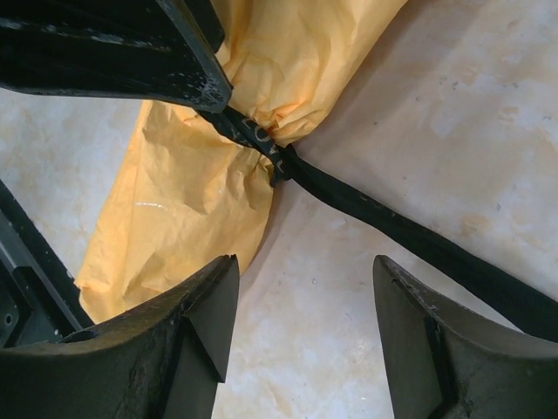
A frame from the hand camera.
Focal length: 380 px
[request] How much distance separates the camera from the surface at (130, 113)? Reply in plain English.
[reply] The depth of the surface at (130, 113) is 30.8 centimeters.
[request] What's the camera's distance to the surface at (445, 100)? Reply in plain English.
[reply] The surface at (445, 100) sits 19.0 centimeters from the camera.
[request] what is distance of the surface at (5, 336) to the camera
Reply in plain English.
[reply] From where the picture was taken, the surface at (5, 336) is about 33.9 centimeters away.
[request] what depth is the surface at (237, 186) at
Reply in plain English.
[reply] The camera sees the surface at (237, 186) at a depth of 19.4 centimeters.
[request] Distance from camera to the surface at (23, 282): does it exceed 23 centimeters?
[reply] Yes.
